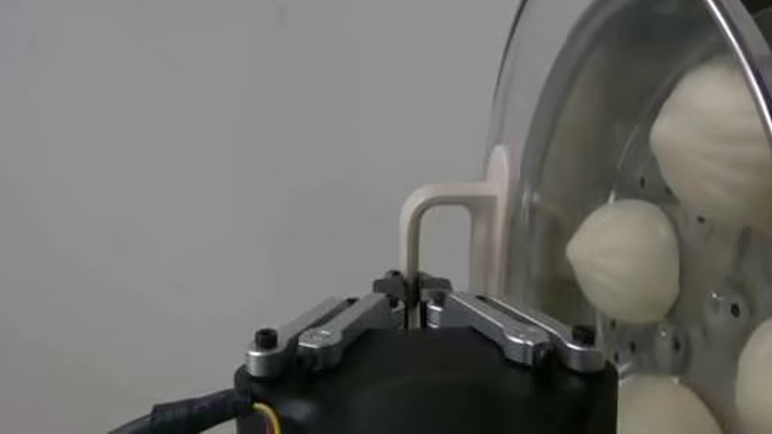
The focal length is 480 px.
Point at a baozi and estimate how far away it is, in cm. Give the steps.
Location: (625, 259)
Edges: (607, 204), (646, 322)
Span in the image = √((646 − 607)² + (322 − 204)²) = 124 px
True span ≈ 7.2 cm
Distance = focal length × true span ÷ span in the image = 480 × 7.2 ÷ 124 = 27.9 cm
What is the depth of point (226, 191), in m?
0.575
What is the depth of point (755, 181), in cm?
18.8
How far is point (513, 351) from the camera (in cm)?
15.5
